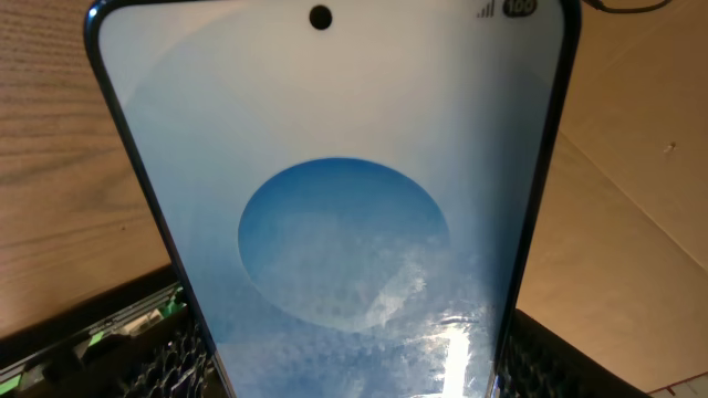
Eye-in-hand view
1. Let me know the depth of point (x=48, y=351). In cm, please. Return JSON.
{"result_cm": 29.0}
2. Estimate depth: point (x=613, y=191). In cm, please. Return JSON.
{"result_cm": 77.4}
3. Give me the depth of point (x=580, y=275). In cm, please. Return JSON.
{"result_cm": 83.8}
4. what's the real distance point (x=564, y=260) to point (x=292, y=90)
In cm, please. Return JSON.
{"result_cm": 94.7}
